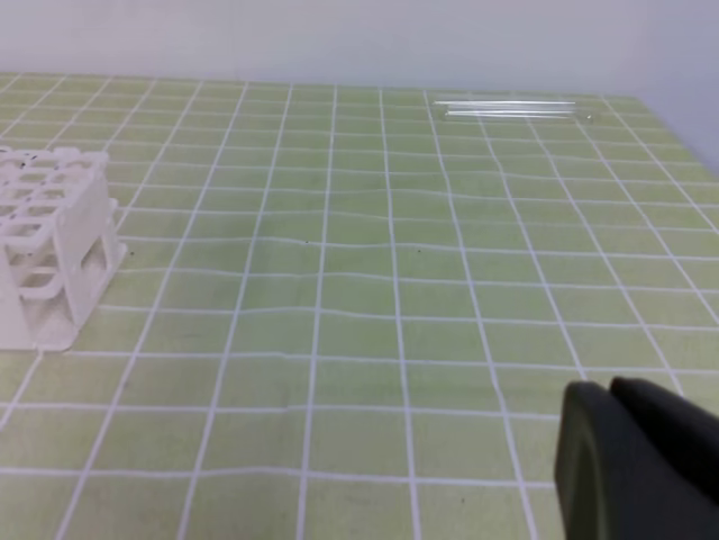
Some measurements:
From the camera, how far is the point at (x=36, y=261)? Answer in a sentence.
The point at (x=36, y=261) lies at roughly 333 millimetres from the camera.
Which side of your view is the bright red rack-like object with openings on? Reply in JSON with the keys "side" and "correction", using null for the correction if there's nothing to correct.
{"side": "left", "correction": "The rack-like object is white, not bright red."}
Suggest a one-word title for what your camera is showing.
Grid
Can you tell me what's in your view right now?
I see a green surface marked with white grid lines, with a white rack-like object with openings at the left edge, some thin pale rods near the far right, and a dark, blurry part of what is probably my gripper in the lower right corner.
